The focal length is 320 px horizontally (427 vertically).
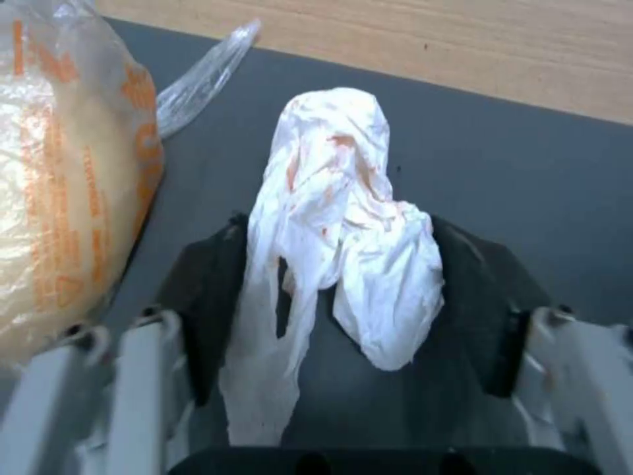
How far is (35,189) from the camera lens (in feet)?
0.286

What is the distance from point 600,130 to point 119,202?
0.224m

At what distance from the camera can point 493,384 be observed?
0.083 m

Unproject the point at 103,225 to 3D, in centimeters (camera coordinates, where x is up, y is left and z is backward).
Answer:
(0.3, 6.8, -10.2)

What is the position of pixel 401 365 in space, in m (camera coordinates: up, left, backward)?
(-0.033, -0.028, -0.107)

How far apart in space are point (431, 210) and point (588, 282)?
0.208ft

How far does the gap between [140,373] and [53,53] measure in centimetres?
7.9

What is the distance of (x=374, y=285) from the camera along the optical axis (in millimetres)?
105

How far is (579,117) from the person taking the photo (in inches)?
6.68

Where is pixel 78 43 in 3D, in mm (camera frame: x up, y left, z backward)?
(45, 75, -100)

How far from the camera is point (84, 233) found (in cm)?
9.7

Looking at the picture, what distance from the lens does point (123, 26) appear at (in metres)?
0.192

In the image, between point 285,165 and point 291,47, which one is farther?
point 291,47

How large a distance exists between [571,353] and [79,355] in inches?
4.01

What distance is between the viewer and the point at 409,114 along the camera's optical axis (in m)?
0.164

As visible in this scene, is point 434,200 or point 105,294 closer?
point 105,294

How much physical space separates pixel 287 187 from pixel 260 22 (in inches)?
5.13

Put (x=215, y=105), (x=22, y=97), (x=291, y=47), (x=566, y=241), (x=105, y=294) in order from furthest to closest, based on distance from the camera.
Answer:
(x=291, y=47), (x=215, y=105), (x=566, y=241), (x=105, y=294), (x=22, y=97)

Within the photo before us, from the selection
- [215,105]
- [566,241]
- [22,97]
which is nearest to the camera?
[22,97]

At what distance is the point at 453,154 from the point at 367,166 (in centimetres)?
6.6

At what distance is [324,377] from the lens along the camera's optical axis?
0.105 meters

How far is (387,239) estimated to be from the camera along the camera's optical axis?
109 millimetres

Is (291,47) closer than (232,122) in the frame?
No
